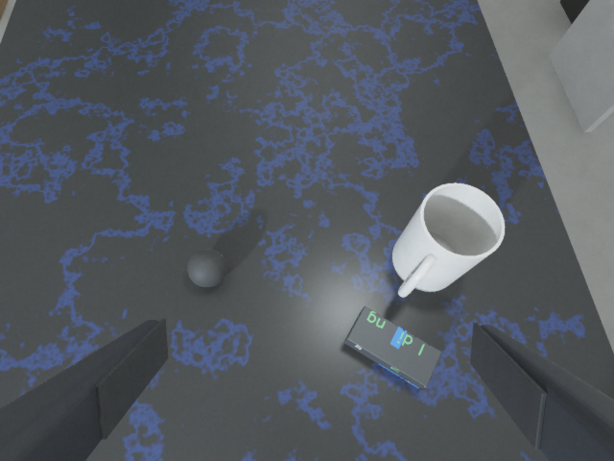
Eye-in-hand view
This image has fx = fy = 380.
**What is the distance that the fingertips are from the box @ (393, 348)?
A: 0.70 m B: 0.44 m C: 0.28 m D: 1.11 m**
C: 0.28 m

**Tell me the up/down offset of the surface at (567, 361) relative to the end effector's line of sight in the wrist image.
A: 0.15 m up B: 0.15 m down**
B: 0.15 m down

**In this wrist-cam shot, is the mug @ (452, 228) on the left or the right side of the fingers?
A: left B: right**
B: right

**how far from the surface at (499, 447) are the gripper tips right now
A: 0.11 m B: 0.36 m C: 0.20 m**
B: 0.36 m

**fingertips—the surface at (397, 413) distance?
A: 0.31 m B: 0.21 m**
A: 0.31 m

**What is the projected distance from the fingertips to the mug @ (452, 228) along the approach direction?
A: 0.09 m B: 0.58 m C: 0.17 m D: 0.32 m**
D: 0.32 m

**0.1 m forward along the gripper axis — would that still leave it short of the surface at (567, 361)?
A: Yes B: No**
A: Yes

**Could you work out how far sideways the hand must move to line up with the surface at (567, 361)?
A: 0.27 m to the right B: 0.27 m to the left**
A: 0.27 m to the right

